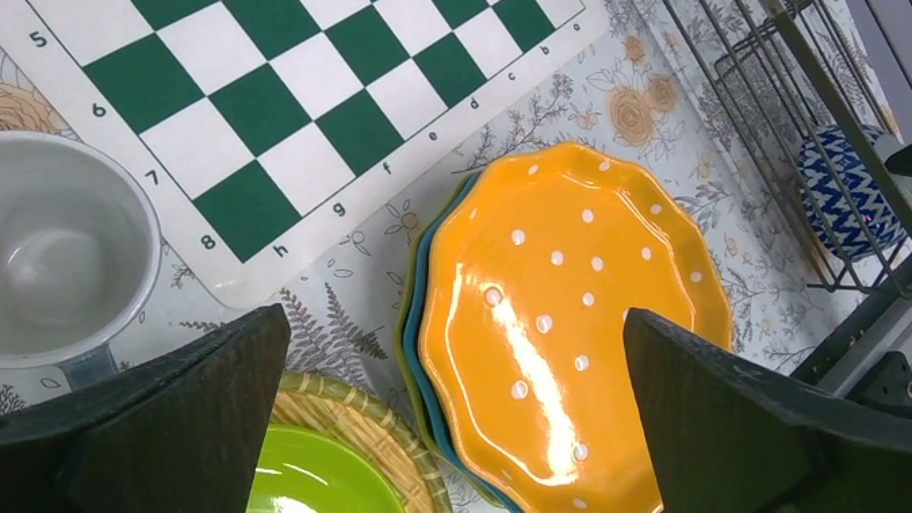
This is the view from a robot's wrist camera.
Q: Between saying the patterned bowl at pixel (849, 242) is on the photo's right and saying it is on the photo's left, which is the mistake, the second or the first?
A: the second
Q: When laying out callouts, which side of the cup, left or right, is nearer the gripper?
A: right
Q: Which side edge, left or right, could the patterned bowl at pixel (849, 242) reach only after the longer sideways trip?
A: left
